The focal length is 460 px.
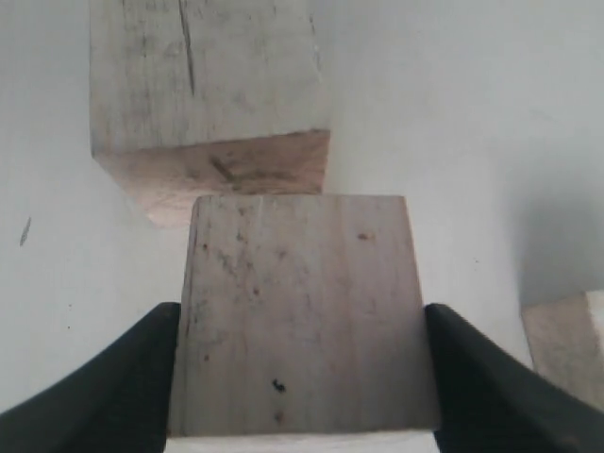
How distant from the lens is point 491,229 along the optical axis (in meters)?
0.218

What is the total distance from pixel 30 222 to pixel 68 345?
0.204 feet

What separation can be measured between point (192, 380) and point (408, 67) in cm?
20.4

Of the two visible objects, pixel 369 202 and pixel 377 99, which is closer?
pixel 369 202

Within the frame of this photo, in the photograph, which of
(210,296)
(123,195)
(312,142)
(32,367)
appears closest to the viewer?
(210,296)

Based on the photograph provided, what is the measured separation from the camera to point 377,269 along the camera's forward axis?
0.111 meters

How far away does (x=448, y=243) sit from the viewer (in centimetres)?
21.4

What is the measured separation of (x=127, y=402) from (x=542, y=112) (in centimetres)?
23.6

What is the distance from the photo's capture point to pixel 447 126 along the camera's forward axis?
0.236 m

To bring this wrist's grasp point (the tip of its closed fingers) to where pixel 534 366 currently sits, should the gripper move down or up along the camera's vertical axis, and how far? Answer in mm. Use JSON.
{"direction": "down", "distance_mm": 30}

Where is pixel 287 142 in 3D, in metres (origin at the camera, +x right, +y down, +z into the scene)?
(-0.004, -0.021, 0.152)

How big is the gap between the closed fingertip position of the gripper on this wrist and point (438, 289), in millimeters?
104

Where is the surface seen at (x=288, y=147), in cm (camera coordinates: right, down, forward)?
(-0.4, -2.0, 15.6)

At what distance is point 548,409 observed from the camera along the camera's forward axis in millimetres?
74

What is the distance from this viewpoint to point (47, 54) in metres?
0.249

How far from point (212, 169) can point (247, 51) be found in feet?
0.136

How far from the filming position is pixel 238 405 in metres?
0.073

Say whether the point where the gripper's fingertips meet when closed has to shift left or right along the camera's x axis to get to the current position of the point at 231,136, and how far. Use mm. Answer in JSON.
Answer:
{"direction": "left", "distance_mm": 23}

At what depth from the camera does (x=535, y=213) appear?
8.70 inches

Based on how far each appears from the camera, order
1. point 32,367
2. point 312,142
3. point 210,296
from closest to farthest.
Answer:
point 210,296 → point 312,142 → point 32,367

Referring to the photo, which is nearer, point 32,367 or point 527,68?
point 32,367

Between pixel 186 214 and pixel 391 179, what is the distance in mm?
98

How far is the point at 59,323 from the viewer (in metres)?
0.198

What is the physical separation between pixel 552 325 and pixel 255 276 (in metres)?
0.128

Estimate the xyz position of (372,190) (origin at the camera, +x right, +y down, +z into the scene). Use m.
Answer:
(0.034, -0.009, 0.223)

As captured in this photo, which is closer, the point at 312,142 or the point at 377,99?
the point at 312,142

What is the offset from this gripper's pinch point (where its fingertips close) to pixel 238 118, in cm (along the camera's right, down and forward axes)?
(-2.1, -6.2, 2.7)
